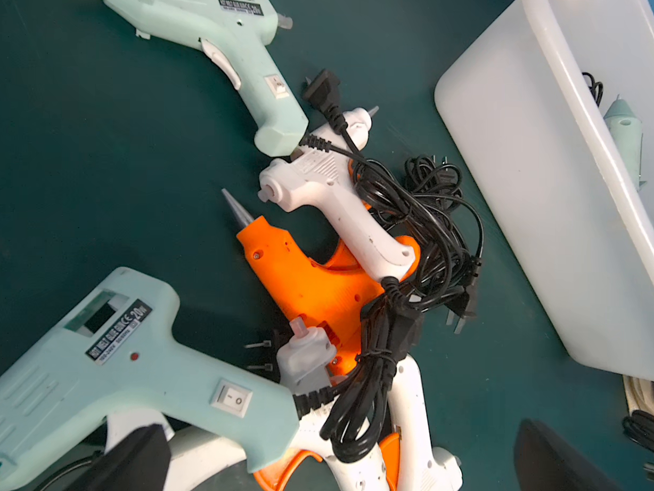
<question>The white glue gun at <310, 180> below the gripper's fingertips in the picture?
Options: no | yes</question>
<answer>no</answer>
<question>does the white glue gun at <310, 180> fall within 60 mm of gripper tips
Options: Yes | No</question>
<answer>No</answer>
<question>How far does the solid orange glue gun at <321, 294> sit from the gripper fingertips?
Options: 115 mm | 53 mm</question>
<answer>115 mm</answer>
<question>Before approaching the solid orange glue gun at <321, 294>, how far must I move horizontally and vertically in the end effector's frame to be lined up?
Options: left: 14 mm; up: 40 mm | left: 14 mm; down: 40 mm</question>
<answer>left: 14 mm; down: 40 mm</answer>
